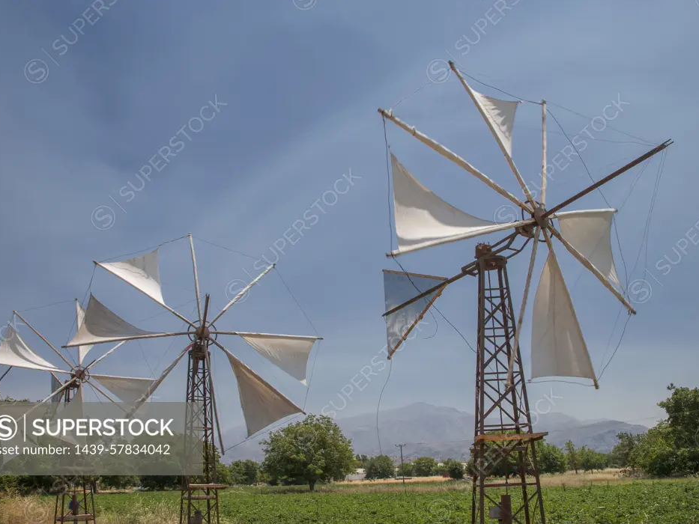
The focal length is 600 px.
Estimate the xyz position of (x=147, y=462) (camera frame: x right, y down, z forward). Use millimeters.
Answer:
(-21108, 21087, 62944)

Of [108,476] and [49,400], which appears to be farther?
[108,476]

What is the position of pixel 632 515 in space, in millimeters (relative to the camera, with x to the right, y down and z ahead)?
(11256, 10077, 23506)

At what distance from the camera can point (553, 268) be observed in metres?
14.0

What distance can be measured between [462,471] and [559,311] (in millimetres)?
69205

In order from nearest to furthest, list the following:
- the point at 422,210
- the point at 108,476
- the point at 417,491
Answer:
1. the point at 422,210
2. the point at 417,491
3. the point at 108,476

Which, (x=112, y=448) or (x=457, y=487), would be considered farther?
(x=457, y=487)

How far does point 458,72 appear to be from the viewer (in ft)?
49.3

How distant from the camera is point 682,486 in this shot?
1305 inches

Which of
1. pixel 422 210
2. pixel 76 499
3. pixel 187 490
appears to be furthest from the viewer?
pixel 76 499

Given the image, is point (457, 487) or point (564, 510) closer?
point (564, 510)

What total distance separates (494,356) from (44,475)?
169ft

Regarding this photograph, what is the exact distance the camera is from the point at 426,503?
33.7 m

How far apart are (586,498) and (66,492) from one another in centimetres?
2517

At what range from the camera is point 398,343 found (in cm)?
1597

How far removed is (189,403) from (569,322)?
12613 millimetres

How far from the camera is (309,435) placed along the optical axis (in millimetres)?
59125

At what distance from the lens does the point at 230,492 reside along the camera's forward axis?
57735 mm

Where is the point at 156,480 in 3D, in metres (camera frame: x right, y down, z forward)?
(-21.93, 24.89, 68.18)

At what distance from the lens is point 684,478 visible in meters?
41.7

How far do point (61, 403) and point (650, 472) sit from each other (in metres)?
44.4

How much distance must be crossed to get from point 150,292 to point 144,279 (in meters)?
0.67

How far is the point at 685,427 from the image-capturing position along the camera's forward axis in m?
47.7
